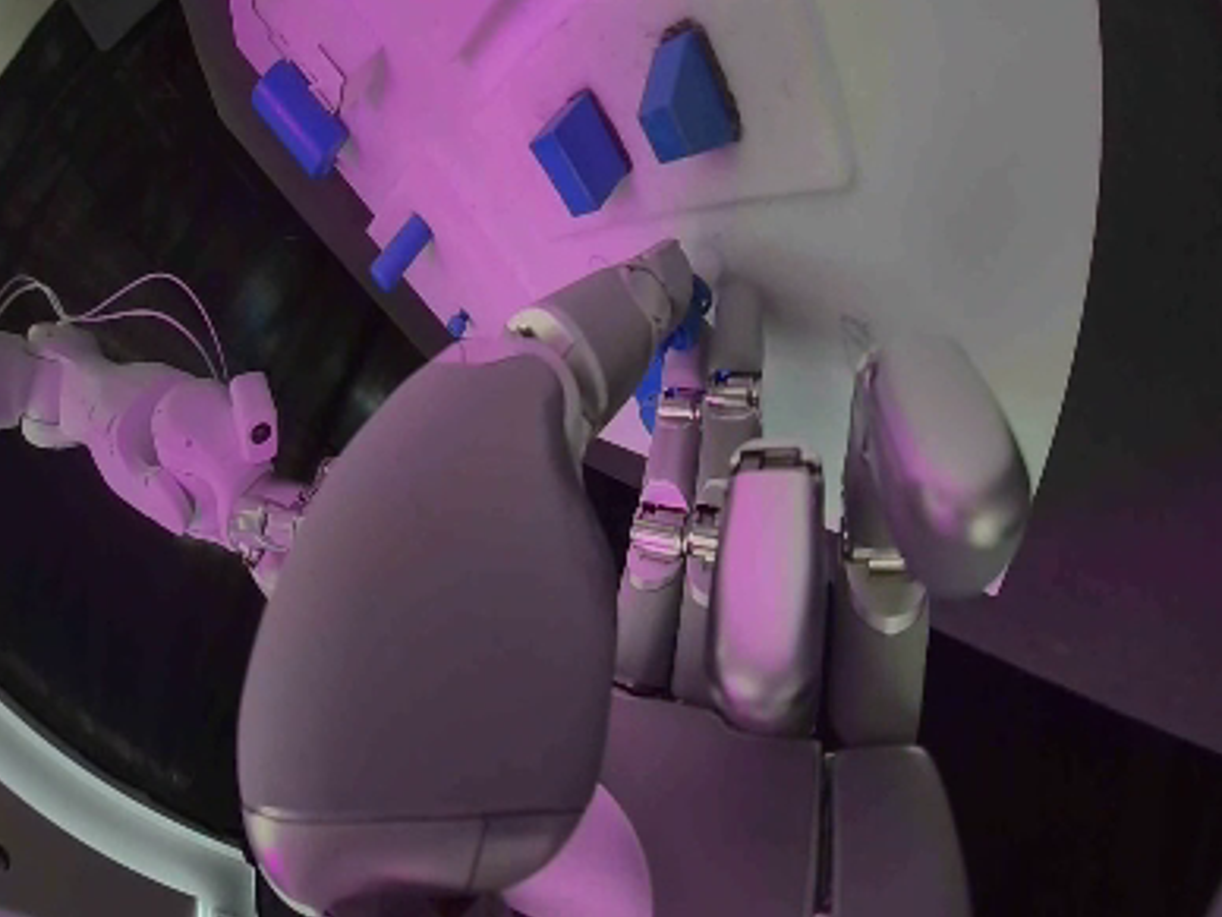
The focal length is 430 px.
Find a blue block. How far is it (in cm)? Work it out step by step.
Pixel: (577, 146)
Edge pixels: (557, 114), (607, 195)
Span in the image = √((607 − 557)² + (195 − 114)²) = 95 px
Actual span ≈ 2.1 cm
Distance = focal length × actual span / span in the image = 430 × 2.1 / 95 = 9.5 cm
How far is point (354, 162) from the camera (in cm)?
25.0
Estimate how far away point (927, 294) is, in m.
0.09
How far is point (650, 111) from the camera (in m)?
0.07
